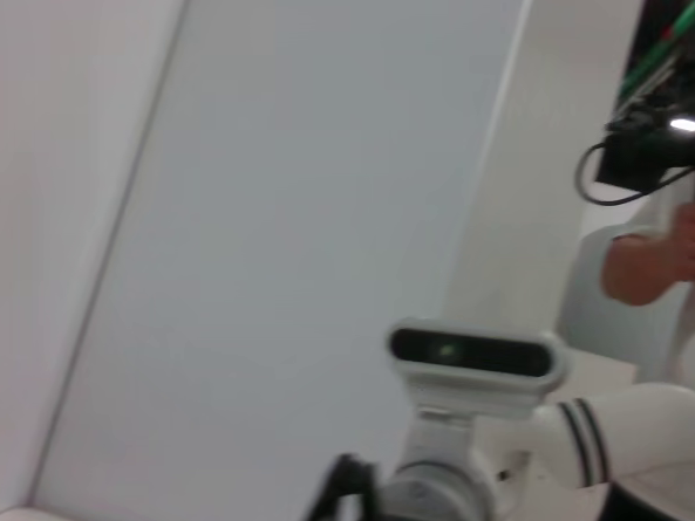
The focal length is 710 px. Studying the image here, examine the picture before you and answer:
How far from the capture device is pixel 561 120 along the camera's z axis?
1.973 meters

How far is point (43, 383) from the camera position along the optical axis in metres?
0.771

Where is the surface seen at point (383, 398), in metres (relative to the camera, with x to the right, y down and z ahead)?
(0.040, 0.154, 0.795)

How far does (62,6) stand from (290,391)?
1.462 feet

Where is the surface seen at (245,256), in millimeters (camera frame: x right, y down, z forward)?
(-116, -4, 814)

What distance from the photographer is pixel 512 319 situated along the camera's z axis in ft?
6.368

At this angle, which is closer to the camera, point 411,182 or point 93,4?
point 93,4

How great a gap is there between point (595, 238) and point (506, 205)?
1.541m

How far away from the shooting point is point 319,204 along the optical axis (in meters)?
0.814

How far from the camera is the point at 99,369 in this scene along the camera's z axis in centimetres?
81.5

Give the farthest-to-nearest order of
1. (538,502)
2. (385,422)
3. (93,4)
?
(538,502) → (385,422) → (93,4)

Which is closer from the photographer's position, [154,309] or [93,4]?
[93,4]

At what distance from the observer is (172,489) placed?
2.617 feet

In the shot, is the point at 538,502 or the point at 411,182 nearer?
the point at 411,182

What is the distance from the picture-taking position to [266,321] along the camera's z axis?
2.644ft

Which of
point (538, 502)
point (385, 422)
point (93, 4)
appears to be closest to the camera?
point (93, 4)

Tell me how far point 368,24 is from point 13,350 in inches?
20.45

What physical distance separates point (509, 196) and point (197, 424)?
53.56 inches

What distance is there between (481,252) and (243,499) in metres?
1.294

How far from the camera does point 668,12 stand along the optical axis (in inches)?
164.63

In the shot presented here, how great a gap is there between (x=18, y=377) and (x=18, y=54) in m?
0.319

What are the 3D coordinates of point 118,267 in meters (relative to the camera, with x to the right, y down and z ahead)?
(-0.263, 0.008, 0.824)

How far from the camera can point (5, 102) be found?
1.889ft
